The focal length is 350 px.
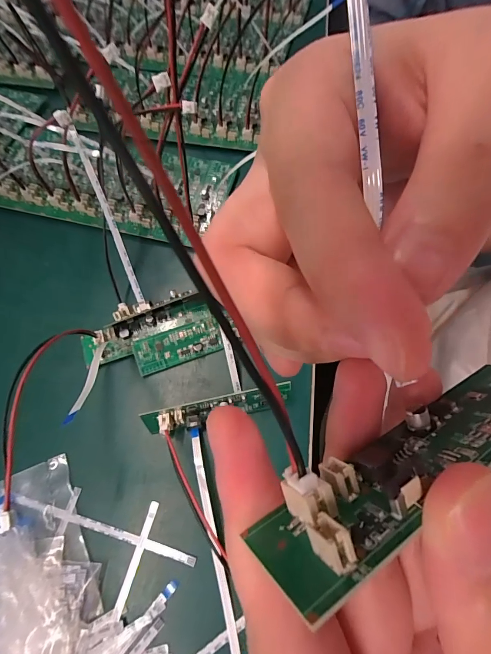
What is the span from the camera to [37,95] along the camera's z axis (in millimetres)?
311

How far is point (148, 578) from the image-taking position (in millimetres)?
173

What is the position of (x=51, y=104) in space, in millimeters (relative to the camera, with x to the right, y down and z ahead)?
(-178, -204, 316)

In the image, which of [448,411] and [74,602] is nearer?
[448,411]

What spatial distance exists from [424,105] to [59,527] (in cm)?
23.0

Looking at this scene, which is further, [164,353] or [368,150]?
[164,353]

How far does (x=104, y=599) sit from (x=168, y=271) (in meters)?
0.190

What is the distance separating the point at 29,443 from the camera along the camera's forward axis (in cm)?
19.9

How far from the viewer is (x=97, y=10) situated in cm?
31.5

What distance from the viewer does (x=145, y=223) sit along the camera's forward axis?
251 mm

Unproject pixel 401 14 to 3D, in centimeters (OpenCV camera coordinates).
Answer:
(27.9, -55.9, 61.7)

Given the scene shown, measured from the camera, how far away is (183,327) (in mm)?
218

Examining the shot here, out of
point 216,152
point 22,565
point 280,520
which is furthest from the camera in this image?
point 216,152

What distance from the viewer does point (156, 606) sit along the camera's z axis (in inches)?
6.58

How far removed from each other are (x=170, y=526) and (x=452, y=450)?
0.525 feet

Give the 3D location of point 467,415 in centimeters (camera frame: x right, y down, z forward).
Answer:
(5.0, 2.0, 7.8)

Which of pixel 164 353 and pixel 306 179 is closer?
pixel 306 179

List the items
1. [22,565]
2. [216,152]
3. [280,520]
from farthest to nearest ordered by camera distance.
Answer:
[216,152] > [22,565] > [280,520]

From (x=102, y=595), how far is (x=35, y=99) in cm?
38.3

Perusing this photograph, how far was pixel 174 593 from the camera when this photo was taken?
0.553ft

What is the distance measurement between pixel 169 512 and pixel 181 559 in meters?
0.023

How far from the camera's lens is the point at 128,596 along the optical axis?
0.170 meters

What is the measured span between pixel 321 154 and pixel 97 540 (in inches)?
7.97
